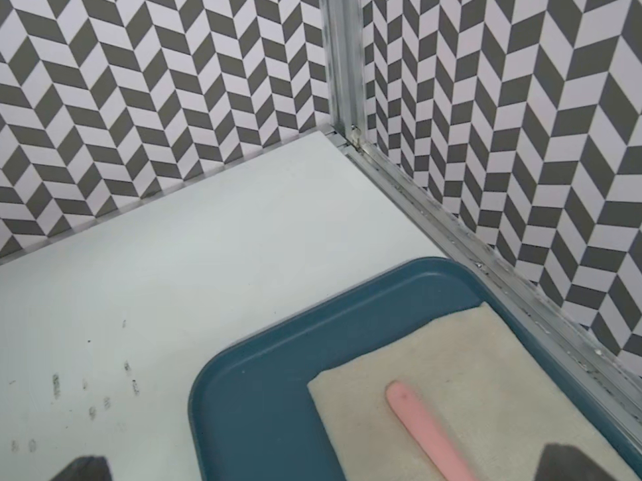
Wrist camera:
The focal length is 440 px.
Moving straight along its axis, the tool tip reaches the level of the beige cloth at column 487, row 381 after 0.157 m.
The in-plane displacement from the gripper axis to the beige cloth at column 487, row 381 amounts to 0.123 m to the right and 0.138 m down.
